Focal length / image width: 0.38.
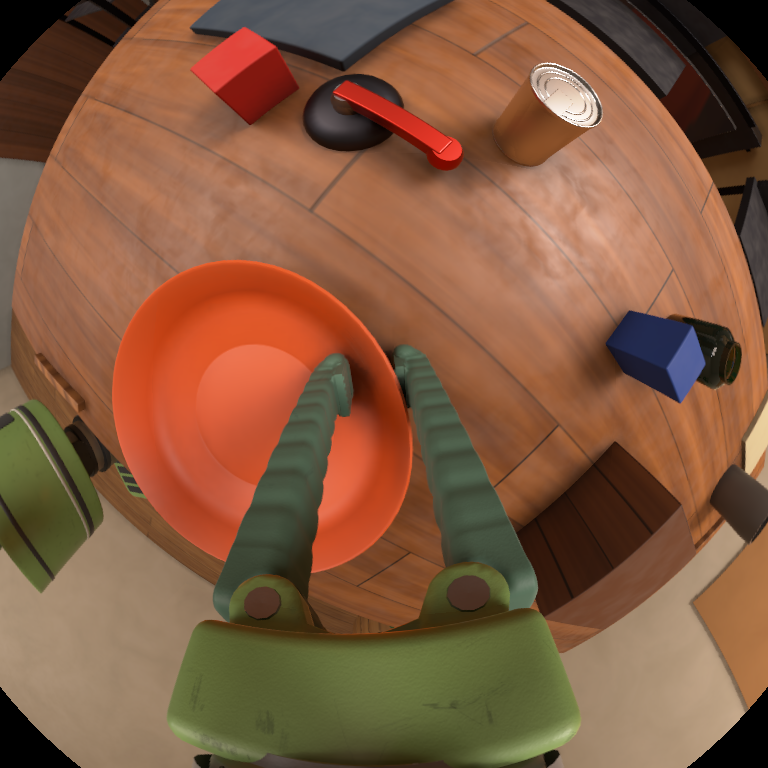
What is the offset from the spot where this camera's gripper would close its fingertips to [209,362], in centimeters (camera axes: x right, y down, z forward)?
(-15.8, -1.4, 1.6)

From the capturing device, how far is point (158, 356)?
0.223 metres

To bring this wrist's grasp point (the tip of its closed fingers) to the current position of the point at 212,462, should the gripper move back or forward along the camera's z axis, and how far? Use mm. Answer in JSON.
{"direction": "forward", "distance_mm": 38}

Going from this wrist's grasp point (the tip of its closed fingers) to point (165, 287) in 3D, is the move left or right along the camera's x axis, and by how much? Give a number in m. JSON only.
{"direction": "left", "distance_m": 0.157}

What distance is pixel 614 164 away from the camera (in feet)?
0.572

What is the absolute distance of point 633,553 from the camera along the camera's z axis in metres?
0.172

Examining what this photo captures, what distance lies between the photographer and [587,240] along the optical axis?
20.8cm

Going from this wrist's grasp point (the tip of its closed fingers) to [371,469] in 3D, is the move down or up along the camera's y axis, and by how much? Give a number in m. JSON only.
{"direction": "down", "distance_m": 0.082}

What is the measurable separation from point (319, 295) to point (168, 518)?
269 millimetres

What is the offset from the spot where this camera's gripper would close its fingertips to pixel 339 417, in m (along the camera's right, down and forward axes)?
(-0.030, 0.036, 0.025)

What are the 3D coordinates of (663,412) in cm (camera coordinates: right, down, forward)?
(36.6, 3.7, 26.2)

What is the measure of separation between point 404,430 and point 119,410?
266 millimetres

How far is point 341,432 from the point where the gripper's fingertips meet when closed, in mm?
64

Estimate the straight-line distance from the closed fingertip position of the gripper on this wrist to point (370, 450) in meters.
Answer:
0.067

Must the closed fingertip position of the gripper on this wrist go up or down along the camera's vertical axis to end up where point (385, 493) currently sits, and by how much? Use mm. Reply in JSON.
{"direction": "down", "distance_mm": 95}

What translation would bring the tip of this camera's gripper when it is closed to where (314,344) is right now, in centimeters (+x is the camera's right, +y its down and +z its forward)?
(-4.8, -2.6, 0.4)

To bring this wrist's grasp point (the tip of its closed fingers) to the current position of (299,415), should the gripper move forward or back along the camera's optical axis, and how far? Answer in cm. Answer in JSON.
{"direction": "back", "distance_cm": 8.5}

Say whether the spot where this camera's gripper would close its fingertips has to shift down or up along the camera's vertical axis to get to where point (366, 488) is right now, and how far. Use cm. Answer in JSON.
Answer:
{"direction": "down", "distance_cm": 10.0}

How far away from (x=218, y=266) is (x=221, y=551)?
0.266 m

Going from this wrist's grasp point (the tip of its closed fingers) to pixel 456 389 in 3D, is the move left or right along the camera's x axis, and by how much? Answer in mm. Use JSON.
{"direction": "right", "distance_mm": 75}
